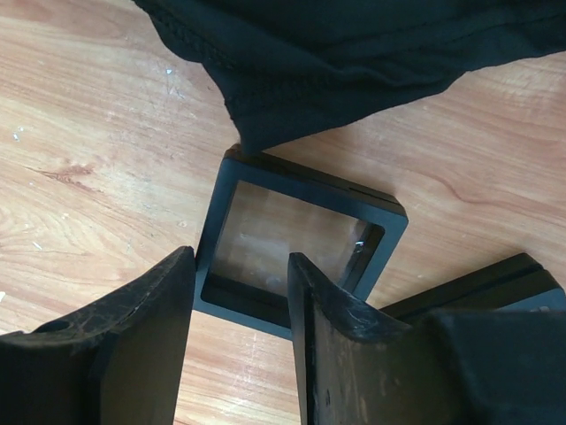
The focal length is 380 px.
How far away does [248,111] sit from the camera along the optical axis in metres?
0.111

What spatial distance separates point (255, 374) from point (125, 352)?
14.2 cm

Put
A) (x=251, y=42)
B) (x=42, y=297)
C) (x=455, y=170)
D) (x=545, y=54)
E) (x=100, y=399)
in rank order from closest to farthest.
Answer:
(x=100, y=399) → (x=251, y=42) → (x=545, y=54) → (x=455, y=170) → (x=42, y=297)

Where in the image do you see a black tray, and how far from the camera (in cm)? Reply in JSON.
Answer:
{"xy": [299, 188], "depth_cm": 14.2}

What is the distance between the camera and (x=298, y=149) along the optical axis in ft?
0.482

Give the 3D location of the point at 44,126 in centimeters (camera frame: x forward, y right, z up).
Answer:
(14.6, -9.7, 3.5)

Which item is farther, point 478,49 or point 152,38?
point 152,38

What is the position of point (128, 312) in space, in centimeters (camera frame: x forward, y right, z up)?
(8.2, -3.4, -2.2)

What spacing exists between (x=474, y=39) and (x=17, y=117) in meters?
0.165

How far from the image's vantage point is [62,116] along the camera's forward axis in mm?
144

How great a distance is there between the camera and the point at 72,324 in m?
0.073

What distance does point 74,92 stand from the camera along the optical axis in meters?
0.140

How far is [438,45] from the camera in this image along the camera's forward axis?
10.8 centimetres

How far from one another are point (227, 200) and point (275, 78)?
0.054 m

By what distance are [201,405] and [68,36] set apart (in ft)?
0.638

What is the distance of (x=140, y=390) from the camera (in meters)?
0.080

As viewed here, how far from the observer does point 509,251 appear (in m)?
0.162

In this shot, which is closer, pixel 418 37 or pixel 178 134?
pixel 418 37
